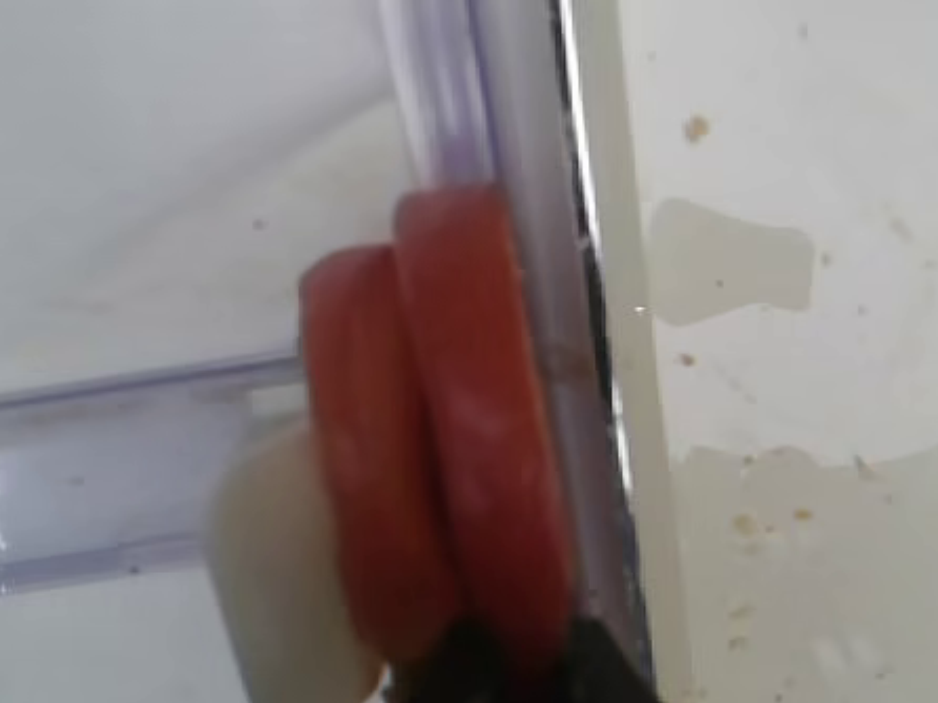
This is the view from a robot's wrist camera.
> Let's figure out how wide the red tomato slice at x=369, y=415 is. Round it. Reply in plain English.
The width across the red tomato slice at x=369, y=415 works out to 0.01 m.
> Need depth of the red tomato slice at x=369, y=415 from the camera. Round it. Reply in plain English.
Along the camera's viewing axis, the red tomato slice at x=369, y=415 is 0.11 m out.
